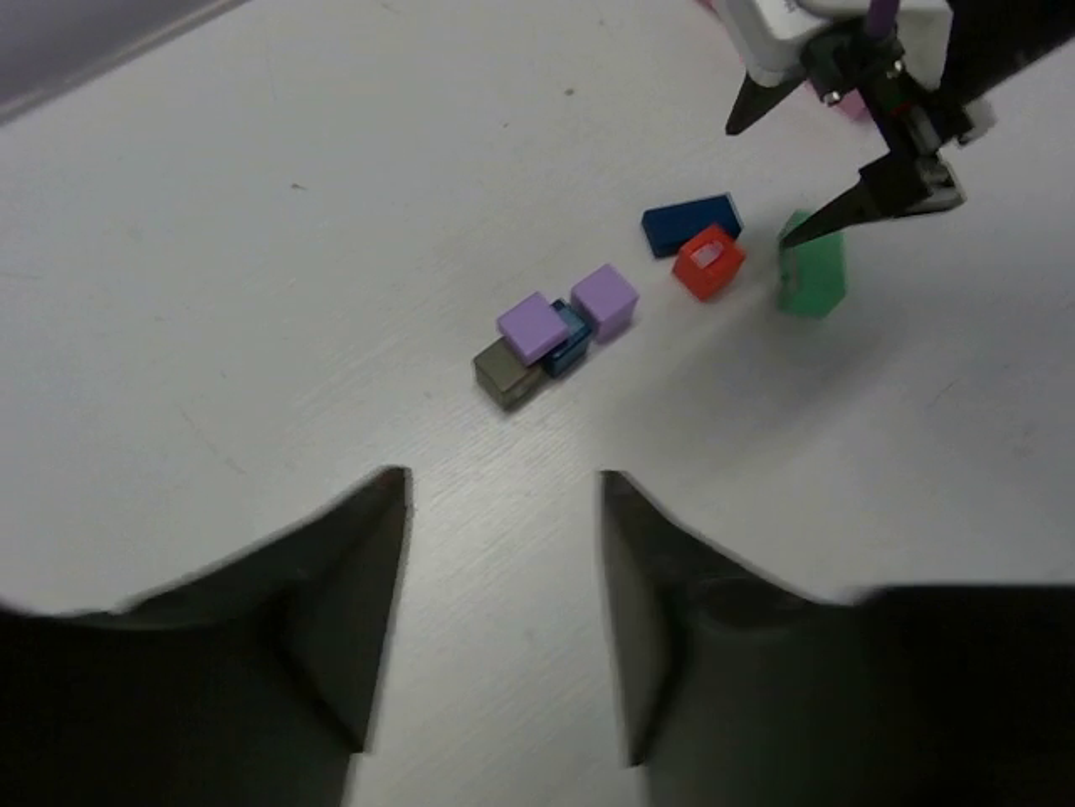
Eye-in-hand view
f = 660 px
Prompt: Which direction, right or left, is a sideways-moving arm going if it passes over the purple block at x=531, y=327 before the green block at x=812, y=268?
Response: right

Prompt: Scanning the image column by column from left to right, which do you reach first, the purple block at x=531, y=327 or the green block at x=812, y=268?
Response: the purple block

